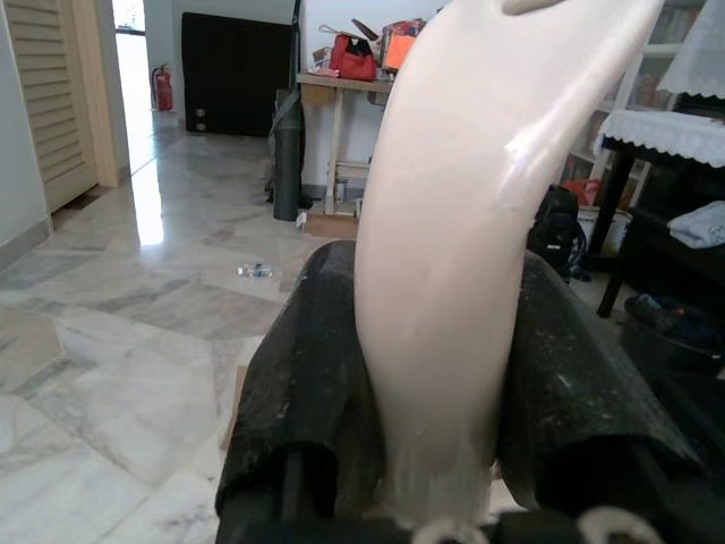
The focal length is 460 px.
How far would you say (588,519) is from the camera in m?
0.06

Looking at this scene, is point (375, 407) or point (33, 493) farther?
point (33, 493)

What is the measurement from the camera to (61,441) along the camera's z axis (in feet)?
3.25

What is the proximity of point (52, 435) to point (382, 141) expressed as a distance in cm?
122.2

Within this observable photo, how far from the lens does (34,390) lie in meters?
1.11

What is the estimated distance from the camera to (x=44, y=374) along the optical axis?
116.1 centimetres

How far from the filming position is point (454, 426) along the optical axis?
0.199 feet

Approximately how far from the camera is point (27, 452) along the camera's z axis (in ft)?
3.14

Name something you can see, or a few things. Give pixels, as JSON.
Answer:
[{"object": "dustpan handle", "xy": [465, 249]}]

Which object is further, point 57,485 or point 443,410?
point 57,485

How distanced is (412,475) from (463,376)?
0.70 inches

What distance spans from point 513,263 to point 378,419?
2.7 centimetres

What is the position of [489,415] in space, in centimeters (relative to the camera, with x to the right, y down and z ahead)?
(1.7, 2.0, 6.2)

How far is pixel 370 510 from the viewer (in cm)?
6.7

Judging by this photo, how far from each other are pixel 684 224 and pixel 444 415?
66.20 inches

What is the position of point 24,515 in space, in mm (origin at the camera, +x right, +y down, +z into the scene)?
(-621, 462, 848)

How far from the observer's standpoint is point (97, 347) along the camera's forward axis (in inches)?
50.27
